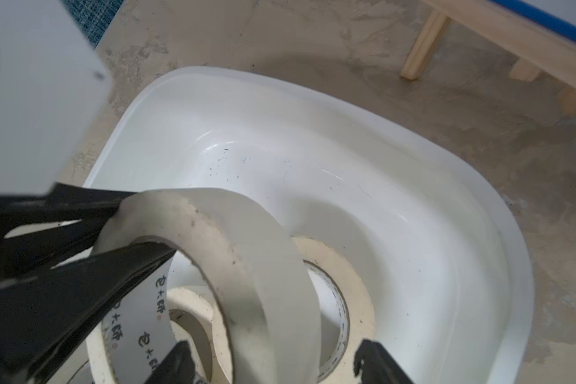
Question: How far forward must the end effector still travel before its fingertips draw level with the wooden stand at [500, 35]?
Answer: 0.135m

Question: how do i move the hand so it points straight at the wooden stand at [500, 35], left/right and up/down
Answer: right by 0.132m, then up by 0.087m

